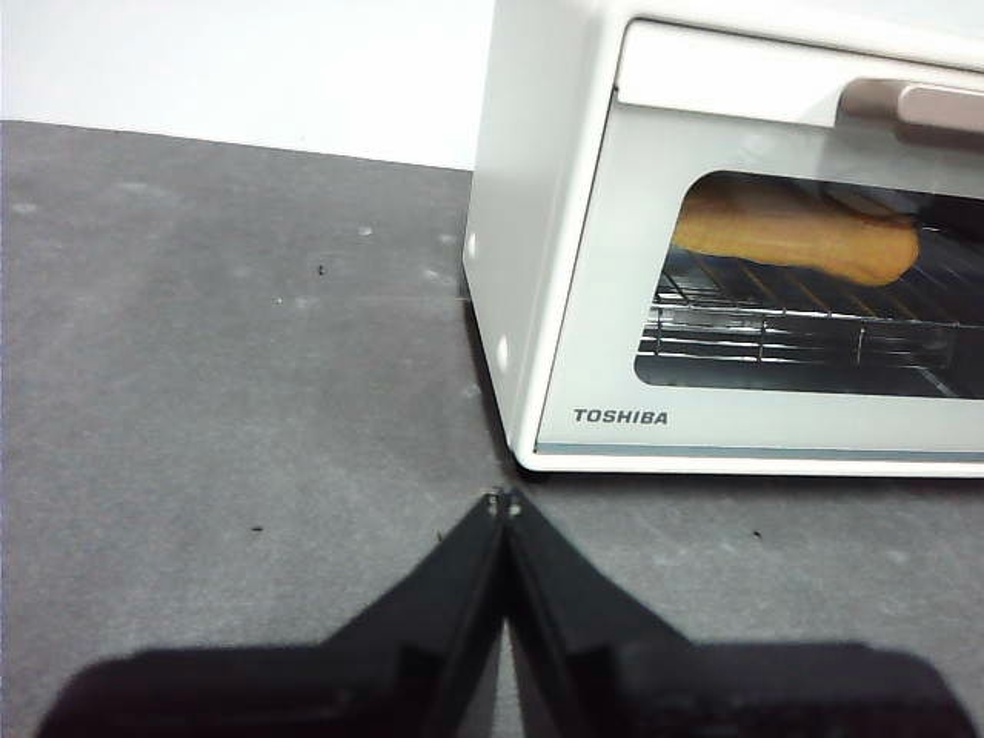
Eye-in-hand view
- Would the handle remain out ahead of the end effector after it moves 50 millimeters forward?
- Yes
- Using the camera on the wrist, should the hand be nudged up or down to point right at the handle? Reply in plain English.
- Seen from the hand camera, aiming at the handle calls for a shift up.
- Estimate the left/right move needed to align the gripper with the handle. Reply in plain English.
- Seen from the wrist camera, the handle is offset from the fingertips by 121 millimeters to the right.
